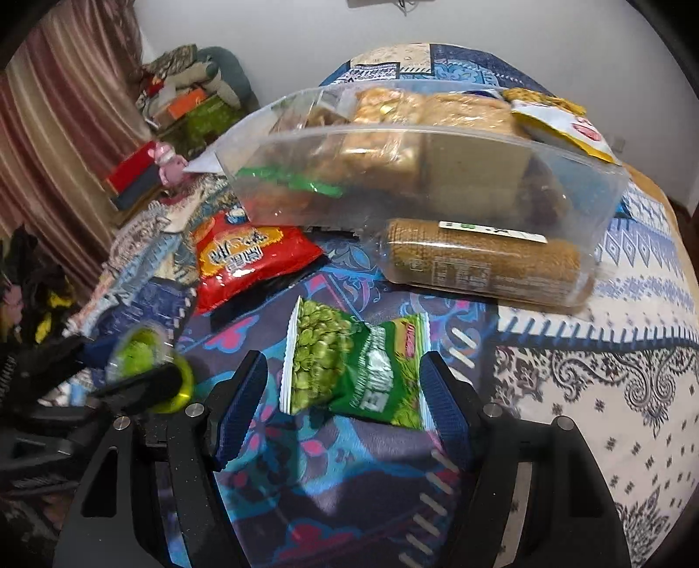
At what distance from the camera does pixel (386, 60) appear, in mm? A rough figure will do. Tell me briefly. Pixel (386, 60) is at a depth of 387 mm.
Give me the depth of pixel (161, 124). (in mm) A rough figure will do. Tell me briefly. The z-distance from the camera to pixel (161, 124) is 1067 mm.
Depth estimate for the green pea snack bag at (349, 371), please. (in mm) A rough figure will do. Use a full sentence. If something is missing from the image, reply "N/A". By my estimate, the green pea snack bag at (349, 371) is 106 mm from the camera.
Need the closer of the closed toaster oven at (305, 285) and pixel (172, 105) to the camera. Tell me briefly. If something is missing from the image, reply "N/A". N/A
